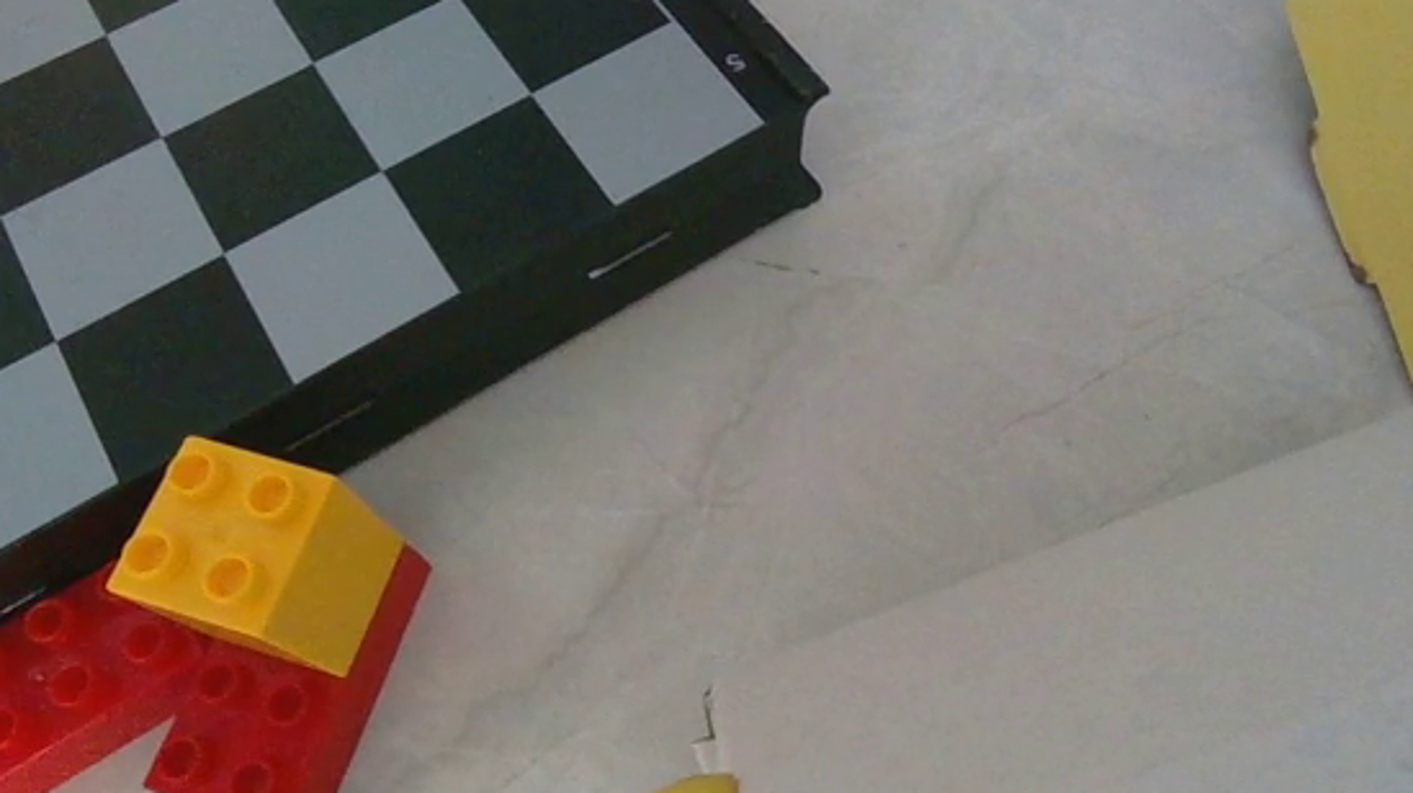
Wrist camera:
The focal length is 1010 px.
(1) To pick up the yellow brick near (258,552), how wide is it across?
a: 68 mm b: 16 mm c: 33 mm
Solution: c
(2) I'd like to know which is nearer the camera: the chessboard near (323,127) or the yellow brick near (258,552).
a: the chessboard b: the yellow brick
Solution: b
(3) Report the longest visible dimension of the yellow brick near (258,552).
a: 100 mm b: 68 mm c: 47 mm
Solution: c
